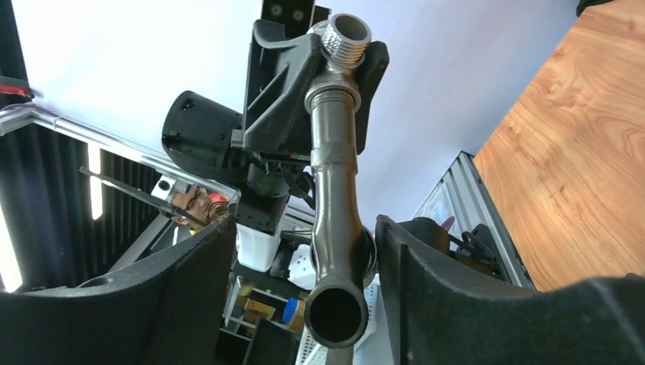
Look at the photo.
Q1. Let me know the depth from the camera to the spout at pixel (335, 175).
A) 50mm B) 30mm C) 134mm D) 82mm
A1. C)

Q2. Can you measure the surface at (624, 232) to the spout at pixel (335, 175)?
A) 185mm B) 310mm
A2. B)

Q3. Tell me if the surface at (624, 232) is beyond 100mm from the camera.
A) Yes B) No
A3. A)

